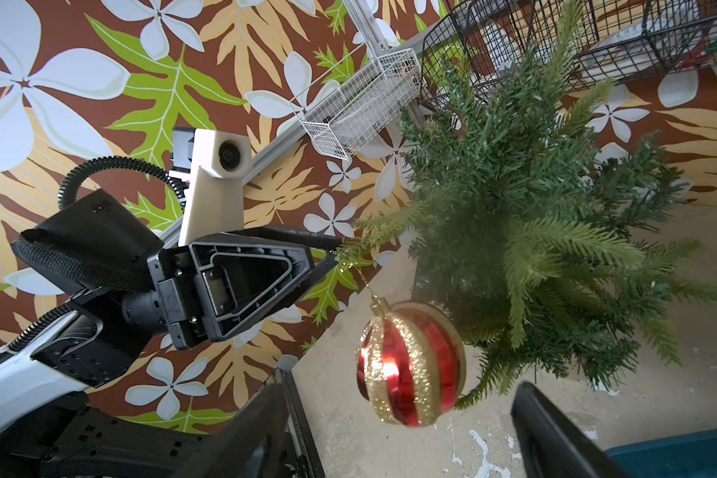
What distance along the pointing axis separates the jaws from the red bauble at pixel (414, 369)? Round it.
5 centimeters
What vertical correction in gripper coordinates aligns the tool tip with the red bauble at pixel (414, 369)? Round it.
5 centimeters down
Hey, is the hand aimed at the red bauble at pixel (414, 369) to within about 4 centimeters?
no
